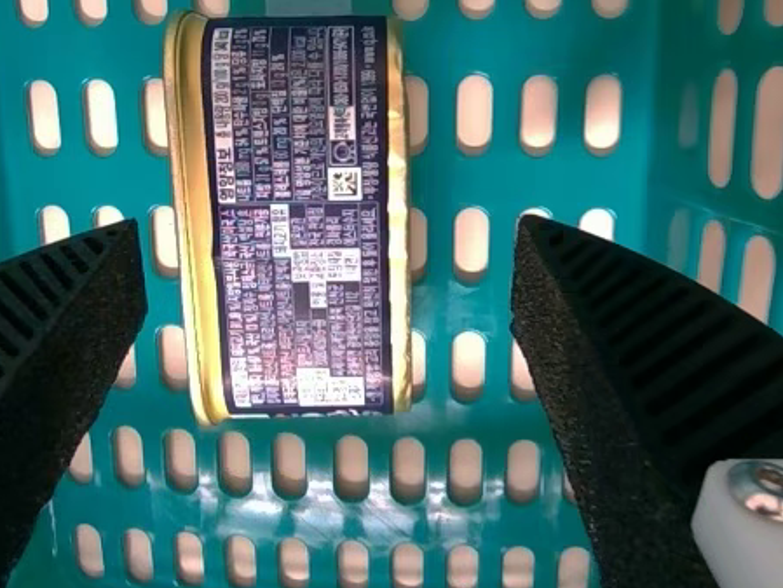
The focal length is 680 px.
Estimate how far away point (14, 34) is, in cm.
19.7
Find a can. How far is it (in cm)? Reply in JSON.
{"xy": [285, 105], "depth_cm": 14.3}
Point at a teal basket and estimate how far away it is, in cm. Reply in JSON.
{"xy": [644, 47], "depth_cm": 18.6}
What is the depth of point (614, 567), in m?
0.089
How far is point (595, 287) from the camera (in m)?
0.109
